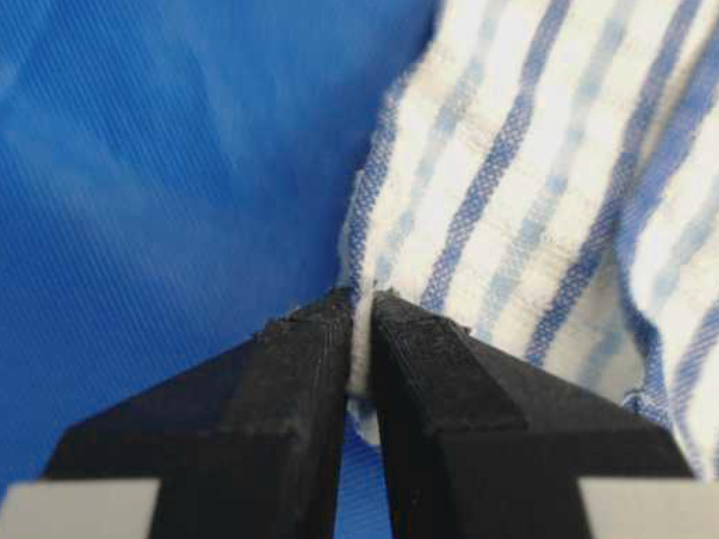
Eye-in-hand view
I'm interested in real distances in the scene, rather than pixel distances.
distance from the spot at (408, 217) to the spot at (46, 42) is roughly 3.5 inches
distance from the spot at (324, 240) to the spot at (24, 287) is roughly 2.6 inches
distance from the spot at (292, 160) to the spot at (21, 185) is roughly 2.3 inches
